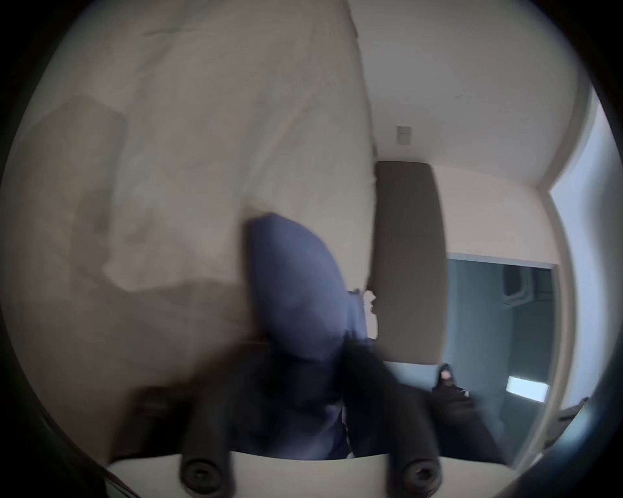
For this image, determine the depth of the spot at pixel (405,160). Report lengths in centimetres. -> Roughly 134.4 centimetres.
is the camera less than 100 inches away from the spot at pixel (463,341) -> no
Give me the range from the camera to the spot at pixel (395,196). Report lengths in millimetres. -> Close to 1208 millimetres.
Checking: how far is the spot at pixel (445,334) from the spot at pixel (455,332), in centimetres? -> ~465.3 centimetres
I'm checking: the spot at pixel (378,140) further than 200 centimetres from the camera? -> no
